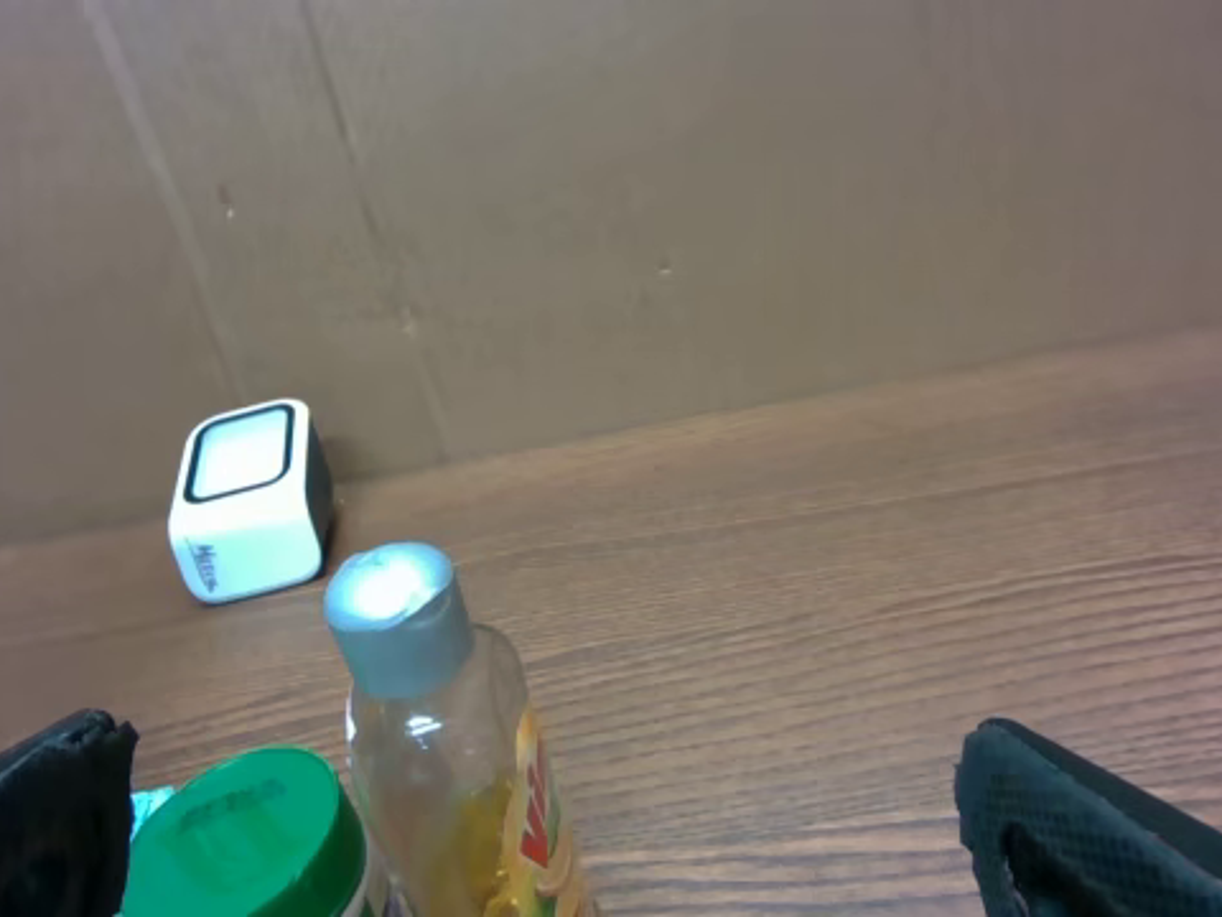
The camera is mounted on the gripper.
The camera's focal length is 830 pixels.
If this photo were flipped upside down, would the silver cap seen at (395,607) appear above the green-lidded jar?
no

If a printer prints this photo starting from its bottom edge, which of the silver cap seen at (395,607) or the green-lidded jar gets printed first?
the green-lidded jar

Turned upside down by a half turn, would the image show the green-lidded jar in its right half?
yes

